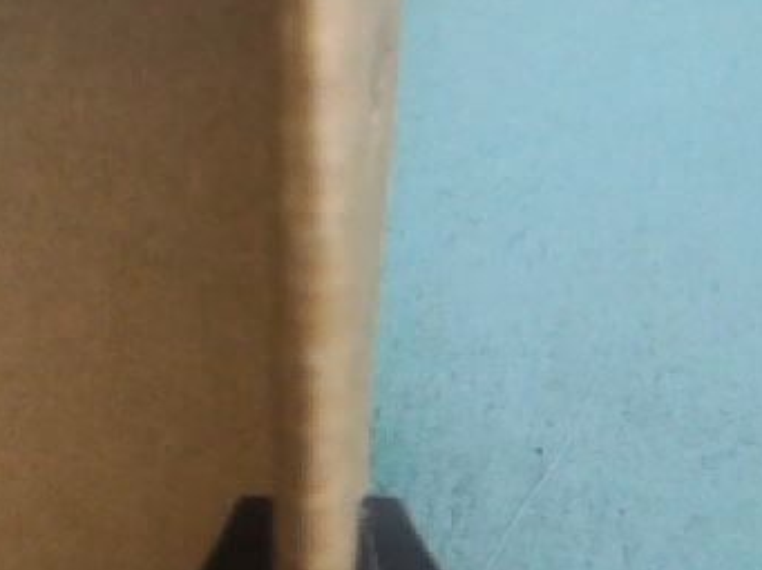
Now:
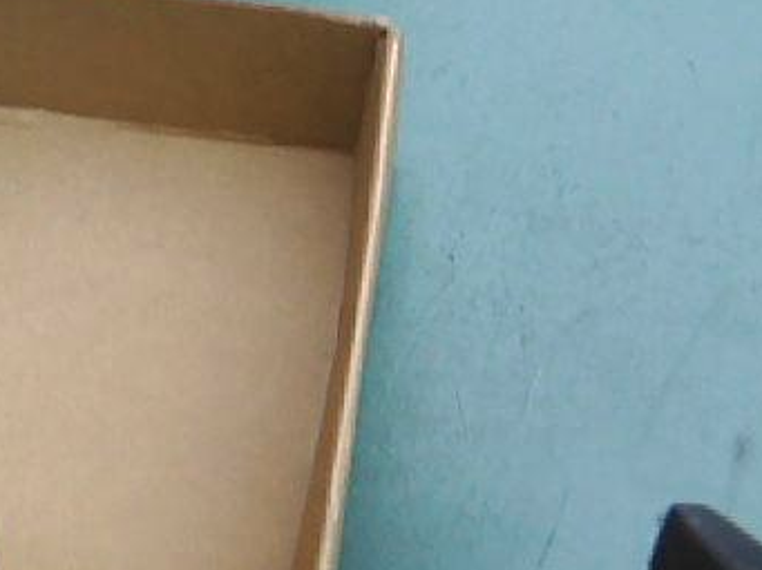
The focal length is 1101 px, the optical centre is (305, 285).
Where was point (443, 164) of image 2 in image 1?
[524, 343]
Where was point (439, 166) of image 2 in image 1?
[519, 345]
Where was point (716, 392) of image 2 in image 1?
out of view
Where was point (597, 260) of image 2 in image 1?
[704, 456]
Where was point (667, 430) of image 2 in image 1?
out of view
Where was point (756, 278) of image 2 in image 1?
out of view
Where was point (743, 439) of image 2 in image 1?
out of view
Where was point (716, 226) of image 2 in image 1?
out of view
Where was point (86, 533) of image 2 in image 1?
out of view
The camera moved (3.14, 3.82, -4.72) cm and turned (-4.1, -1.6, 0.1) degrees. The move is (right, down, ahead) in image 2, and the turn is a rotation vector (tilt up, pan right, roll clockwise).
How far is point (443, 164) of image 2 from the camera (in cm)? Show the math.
In image 1: (524, 343)
Lens distortion: small
With the camera's turn undone = (524, 343) rotated by (4.1, 1.6, -0.1) degrees = (556, 264)
Shift in x = 556 - 443 = 113 px
Pixels from centre = 556 - 305 = 251 px
Depth = (focal length * move right - pixels from centre * move ahead) / shift = (1101 * 3.14 - 251 * (-4.72)) / 113 = (3457.14 - (-1184.72)) / 113 = 4641.86 / 113 = 41.1 cm
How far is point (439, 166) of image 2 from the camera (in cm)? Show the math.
In image 1: (519, 345)
Lens distortion: small
With the camera's turn undone = (519, 345) rotated by (4.1, 1.6, -0.1) degrees = (551, 266)
Shift in x = 551 - 439 = 112 px
Pixels from centre = 551 - 305 = 246 px
Depth = (focal length * move right - pixels from centre * move ahead) / shift = (1101 * 3.14 - 246 * (-4.72)) / 112 = (3457.14 - (-1161.12)) / 112 = 4618.26 / 112 = 41.2 cm
